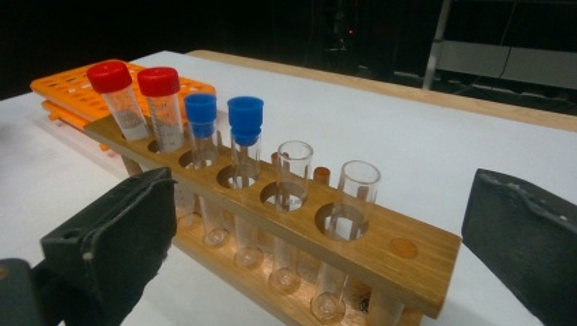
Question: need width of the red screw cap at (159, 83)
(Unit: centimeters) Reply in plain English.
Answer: The red screw cap at (159, 83) is roughly 2.0 cm across.

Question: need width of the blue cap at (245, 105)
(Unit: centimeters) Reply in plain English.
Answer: The blue cap at (245, 105) is roughly 1.5 cm across.

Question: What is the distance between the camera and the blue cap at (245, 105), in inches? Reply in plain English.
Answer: The depth of the blue cap at (245, 105) is 5.4 in.

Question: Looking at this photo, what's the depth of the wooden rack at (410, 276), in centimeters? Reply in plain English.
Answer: Looking through the camera, the wooden rack at (410, 276) is about 10.4 cm away.

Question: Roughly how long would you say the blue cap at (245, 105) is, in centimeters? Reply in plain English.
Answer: At its longest, the blue cap at (245, 105) measures roughly 2.3 cm.

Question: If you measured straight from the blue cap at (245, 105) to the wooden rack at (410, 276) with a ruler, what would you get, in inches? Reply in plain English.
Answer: The wooden rack at (410, 276) lies at a distance from the blue cap at (245, 105) of about 3.8 in.

